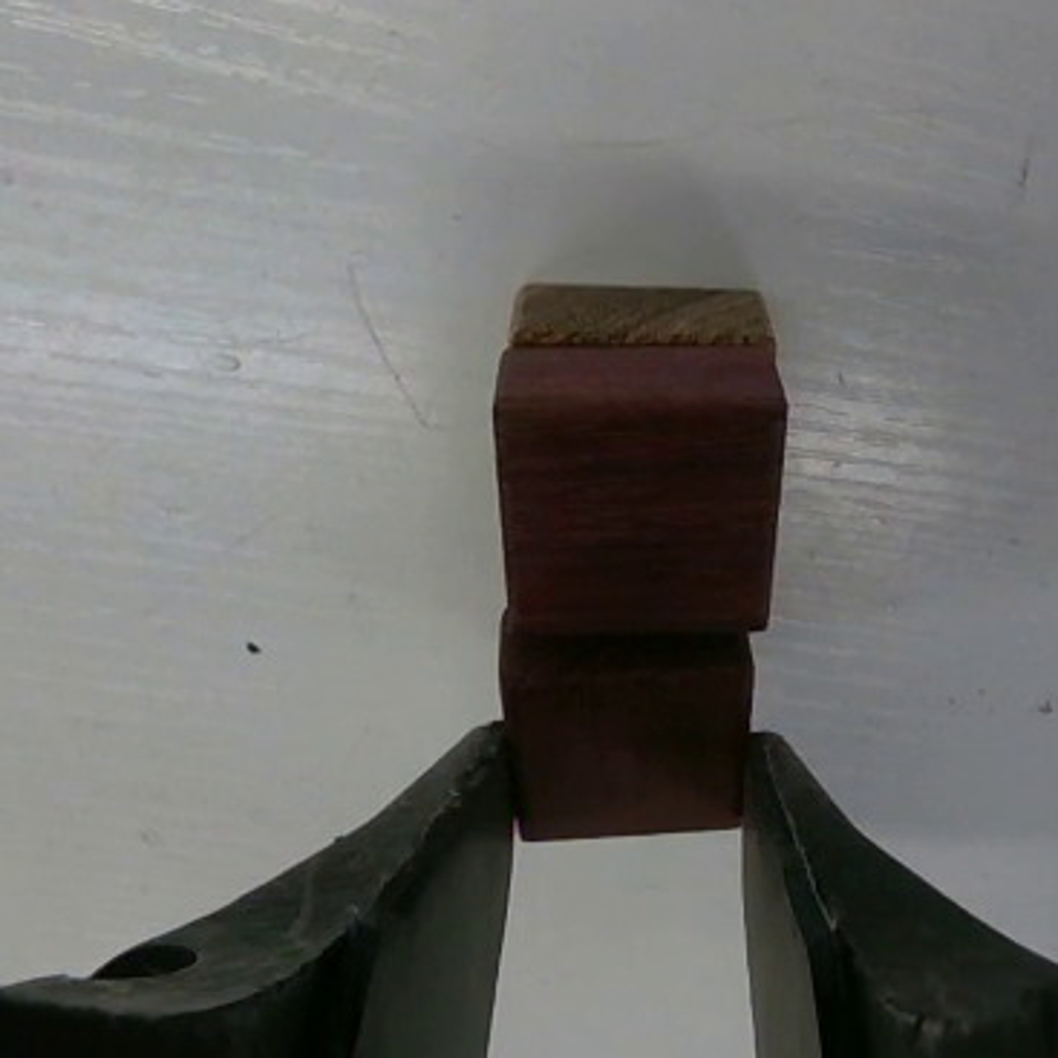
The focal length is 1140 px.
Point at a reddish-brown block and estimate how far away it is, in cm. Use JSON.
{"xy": [641, 454], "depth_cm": 11.7}
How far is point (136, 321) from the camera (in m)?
0.134
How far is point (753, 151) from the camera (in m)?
0.126
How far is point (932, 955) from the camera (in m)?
0.077
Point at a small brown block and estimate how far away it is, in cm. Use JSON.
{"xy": [560, 315], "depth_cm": 12.8}
